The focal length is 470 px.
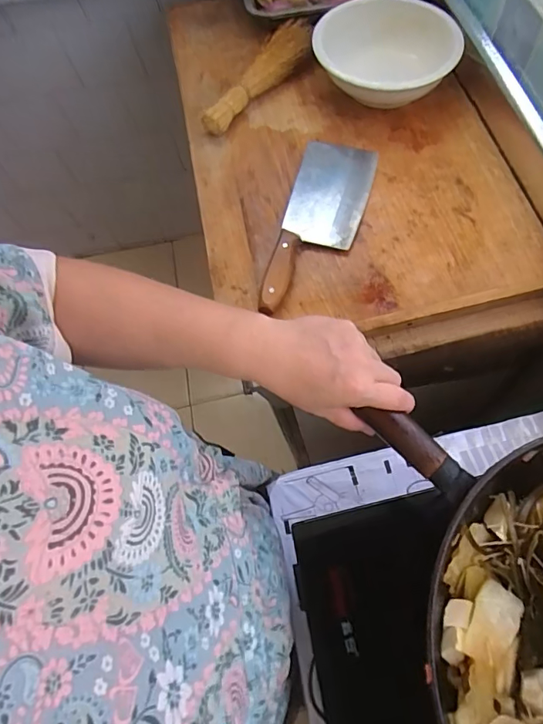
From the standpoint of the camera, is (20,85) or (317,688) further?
(20,85)

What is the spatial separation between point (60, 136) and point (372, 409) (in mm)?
1114

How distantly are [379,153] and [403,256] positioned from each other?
17.5 centimetres

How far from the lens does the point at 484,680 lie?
0.35m

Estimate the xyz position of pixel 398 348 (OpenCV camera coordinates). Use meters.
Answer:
(0.162, -0.021, 0.568)

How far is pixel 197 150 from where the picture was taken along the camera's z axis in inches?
26.32

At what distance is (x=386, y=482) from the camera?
1.993 ft

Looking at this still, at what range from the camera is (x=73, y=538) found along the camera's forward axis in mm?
254

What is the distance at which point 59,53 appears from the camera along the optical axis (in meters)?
0.93

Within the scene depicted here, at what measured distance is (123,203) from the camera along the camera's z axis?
138.6cm

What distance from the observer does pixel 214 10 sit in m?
0.72

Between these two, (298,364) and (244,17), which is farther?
(244,17)

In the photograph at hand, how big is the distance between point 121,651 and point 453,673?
261 mm

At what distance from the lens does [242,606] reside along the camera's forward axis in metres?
0.35

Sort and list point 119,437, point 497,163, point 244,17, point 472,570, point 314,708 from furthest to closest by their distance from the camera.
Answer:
point 244,17 > point 497,163 > point 314,708 > point 472,570 > point 119,437

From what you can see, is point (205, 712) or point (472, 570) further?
point (472, 570)

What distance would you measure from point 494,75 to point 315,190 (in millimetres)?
311

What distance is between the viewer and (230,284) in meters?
0.59

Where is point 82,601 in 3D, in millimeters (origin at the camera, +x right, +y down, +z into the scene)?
(-85, 110, 248)

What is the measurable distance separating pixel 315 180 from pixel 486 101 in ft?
0.94

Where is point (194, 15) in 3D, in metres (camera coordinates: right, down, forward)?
(-0.123, -0.580, 0.744)

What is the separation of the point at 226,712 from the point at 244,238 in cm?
49.4

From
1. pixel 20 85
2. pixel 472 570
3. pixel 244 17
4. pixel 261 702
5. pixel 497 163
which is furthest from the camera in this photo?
pixel 20 85
